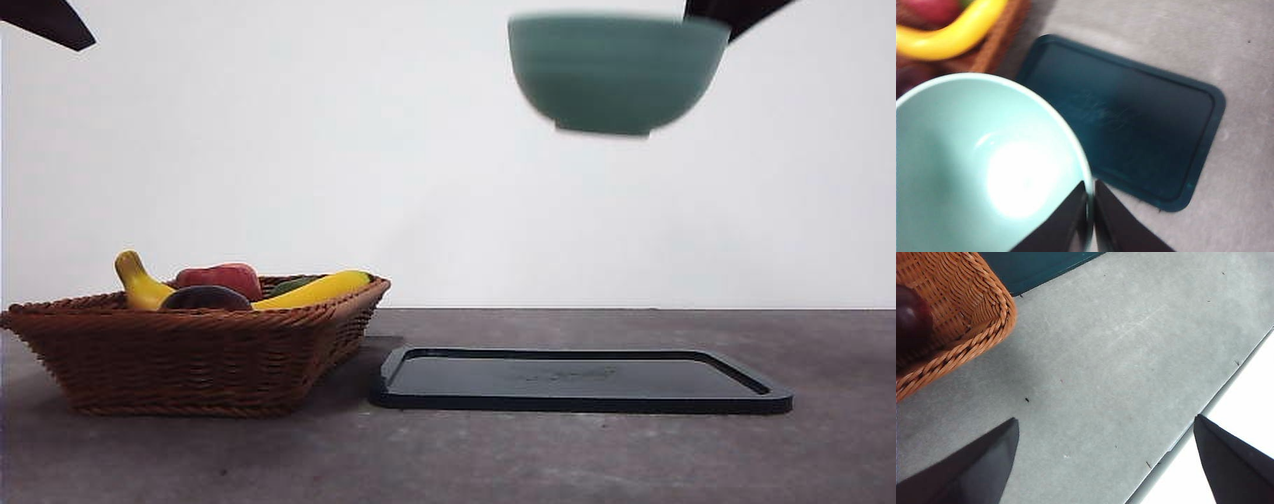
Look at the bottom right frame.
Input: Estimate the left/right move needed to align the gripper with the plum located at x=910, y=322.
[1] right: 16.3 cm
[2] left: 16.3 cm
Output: 2
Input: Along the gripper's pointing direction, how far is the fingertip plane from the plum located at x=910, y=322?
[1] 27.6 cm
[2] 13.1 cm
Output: 2
